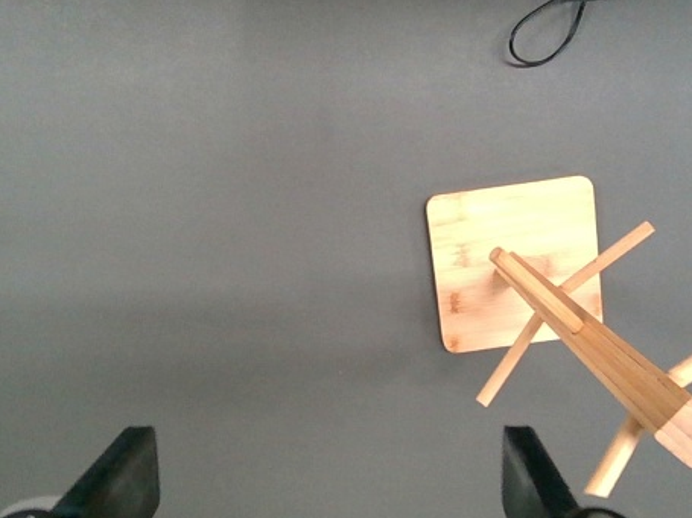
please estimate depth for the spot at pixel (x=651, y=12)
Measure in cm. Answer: 53.1 cm
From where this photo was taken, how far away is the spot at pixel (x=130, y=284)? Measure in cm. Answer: 59.7 cm
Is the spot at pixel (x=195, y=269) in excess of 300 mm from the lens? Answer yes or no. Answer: Yes
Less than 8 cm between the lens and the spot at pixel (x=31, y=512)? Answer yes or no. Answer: No
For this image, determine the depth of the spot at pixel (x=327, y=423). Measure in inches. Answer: 24.4 in
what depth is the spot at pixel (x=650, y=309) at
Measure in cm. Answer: 58.7 cm
